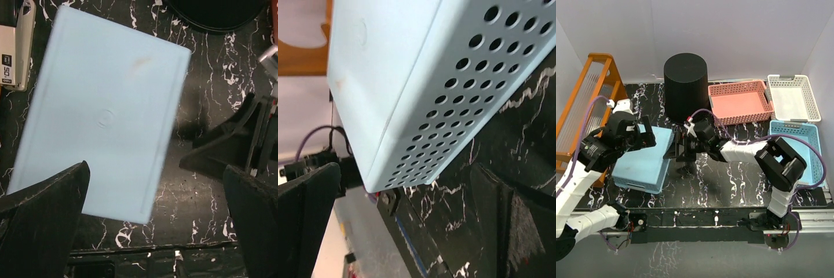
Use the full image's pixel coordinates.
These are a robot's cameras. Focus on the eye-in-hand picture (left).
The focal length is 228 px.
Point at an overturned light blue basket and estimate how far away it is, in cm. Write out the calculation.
Position in the image: (99, 110)
Edge pixels: (32, 99), (170, 135)
Apparent span = √((170 − 32)² + (135 − 99)²) = 143 px
Real span ≈ 19.1 cm
Depth = focal length × real span ÷ apparent span = 228 × 19.1 ÷ 143 = 30.5 cm
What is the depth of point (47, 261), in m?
0.094
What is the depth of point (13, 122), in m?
0.361
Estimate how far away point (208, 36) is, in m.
0.429
